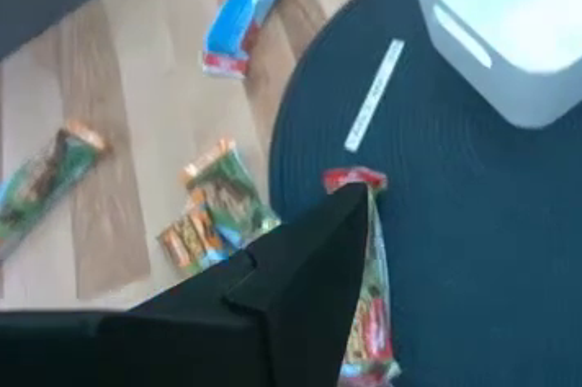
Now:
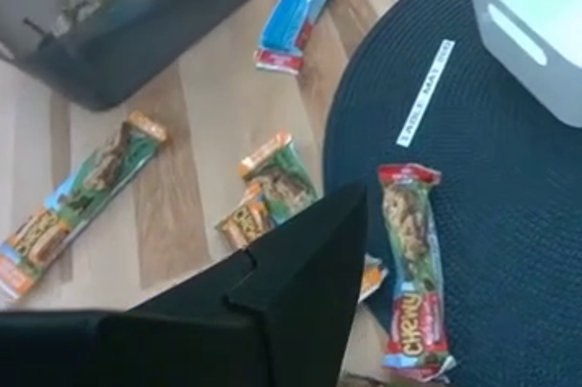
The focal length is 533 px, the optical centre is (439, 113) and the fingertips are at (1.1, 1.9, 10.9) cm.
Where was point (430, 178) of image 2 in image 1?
[377, 183]
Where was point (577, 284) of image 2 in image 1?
[530, 287]
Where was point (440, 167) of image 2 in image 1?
[387, 171]
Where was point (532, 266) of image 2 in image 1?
[482, 270]
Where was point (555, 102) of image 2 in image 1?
[502, 103]
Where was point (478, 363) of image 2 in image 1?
[424, 369]
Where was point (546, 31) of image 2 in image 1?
[490, 34]
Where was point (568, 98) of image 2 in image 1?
[514, 100]
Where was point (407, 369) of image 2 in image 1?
[351, 378]
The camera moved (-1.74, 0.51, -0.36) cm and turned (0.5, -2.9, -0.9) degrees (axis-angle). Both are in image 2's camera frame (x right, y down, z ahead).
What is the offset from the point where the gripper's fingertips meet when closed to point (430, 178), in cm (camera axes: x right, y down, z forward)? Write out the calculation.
Match in image 1: (377, 183)
Lens distortion: small
Corrected for the turn = (377, 183) rotated by (-0.5, 2.9, 0.9) degrees = (403, 187)
Disparity in x = 403 - 430 = -27 px
Pixels from centre = 403 - 439 = -36 px
Depth = (focal length * move right - pixels from centre * move ahead) / disparity = (533 * (-1.74) - (-36) * (-0.36)) / (-27) = (-927.42 - 12.96) / (-27) = -940.38 / (-27) = 34.8 cm
Right of the camera = (x - centre x) * depth / focal length = (430 - 439) * 34.8 / 533 = -0.6 cm
Down from the camera = (y - centre y) * depth / focal length = (178 - 113) * 34.8 / 533 = 4.2 cm
Offset = (right, down, depth) - fingertips = (-0.6, 4.2, 34.8) - (1.1, 1.9, 10.9) = (-1.7, 2.3, 23.9) cm
Is that point where the fingertips would close? no
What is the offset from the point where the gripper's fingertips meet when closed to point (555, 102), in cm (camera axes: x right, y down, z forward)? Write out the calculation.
Match in image 1: (502, 103)
Lens distortion: small
Corrected for the turn = (502, 103) rotated by (-0.5, 2.9, 0.9) degrees = (530, 109)
Disparity in x = 530 - 555 = -25 px
Pixels from centre = 530 - 439 = 91 px
Depth = (focal length * move right - pixels from centre * move ahead) / disparity = (533 * (-1.74) - 91 * (-0.36)) / (-25) = (-927.42 - (-32.76)) / (-25) = -894.66 / (-25) = 35.8 cm
Right of the camera = (x - centre x) * depth / focal length = (555 - 439) * 35.8 / 533 = 7.8 cm
Down from the camera = (y - centre y) * depth / focal length = (102 - 113) * 35.8 / 533 = -0.7 cm
Offset = (right, down, depth) - fingertips = (7.8, -0.7, 35.8) - (1.1, 1.9, 10.9) = (6.7, -2.6, 24.9) cm
Is that point where the fingertips would close? no
